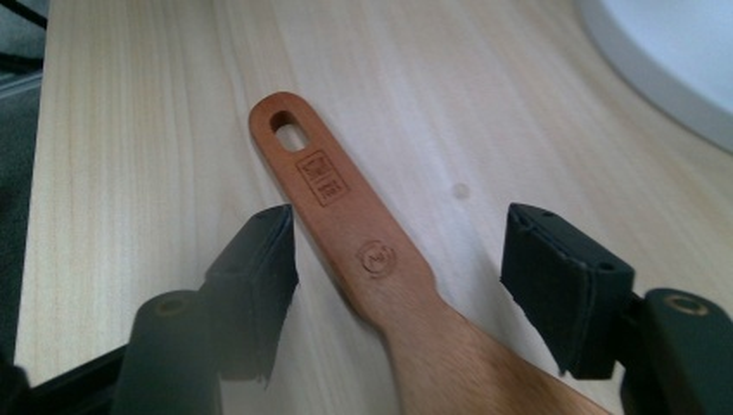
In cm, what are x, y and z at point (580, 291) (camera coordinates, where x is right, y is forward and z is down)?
(3.8, 6.7, 1.5)

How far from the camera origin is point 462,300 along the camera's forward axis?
115 millimetres

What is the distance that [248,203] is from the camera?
0.434ft

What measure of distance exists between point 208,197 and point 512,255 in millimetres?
103

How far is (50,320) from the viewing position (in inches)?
4.69

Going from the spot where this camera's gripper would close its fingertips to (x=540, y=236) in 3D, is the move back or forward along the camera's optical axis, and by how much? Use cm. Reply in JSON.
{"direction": "back", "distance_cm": 3.4}

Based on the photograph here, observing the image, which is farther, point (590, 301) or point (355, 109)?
point (355, 109)

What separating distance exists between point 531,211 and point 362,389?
0.066 metres

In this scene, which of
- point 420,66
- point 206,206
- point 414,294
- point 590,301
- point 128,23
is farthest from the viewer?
point 128,23

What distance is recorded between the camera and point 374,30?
0.167m

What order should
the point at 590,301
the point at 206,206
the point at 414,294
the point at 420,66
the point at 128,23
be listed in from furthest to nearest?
1. the point at 128,23
2. the point at 420,66
3. the point at 206,206
4. the point at 414,294
5. the point at 590,301

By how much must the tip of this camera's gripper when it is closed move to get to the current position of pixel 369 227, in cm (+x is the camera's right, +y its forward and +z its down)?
(-0.8, 0.7, 0.0)

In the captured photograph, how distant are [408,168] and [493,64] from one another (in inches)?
2.41

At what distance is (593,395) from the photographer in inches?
3.81

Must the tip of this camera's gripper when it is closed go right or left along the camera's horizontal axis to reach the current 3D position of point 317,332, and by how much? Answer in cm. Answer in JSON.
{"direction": "left", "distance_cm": 2.3}

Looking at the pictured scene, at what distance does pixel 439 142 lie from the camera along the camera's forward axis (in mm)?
140

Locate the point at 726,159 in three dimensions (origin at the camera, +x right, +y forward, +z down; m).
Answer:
(0.125, 0.129, -0.016)

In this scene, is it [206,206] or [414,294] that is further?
[206,206]

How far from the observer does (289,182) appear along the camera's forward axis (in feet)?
0.421

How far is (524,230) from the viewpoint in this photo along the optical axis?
0.083 metres

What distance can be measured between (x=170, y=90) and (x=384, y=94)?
0.091m

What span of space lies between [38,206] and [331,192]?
110 mm

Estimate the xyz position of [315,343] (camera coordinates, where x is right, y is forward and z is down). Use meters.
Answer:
(-0.015, 0.111, 0.040)

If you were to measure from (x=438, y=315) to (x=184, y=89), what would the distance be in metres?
0.137

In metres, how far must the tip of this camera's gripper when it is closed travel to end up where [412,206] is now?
0.019

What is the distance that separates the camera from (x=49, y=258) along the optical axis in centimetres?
12.8
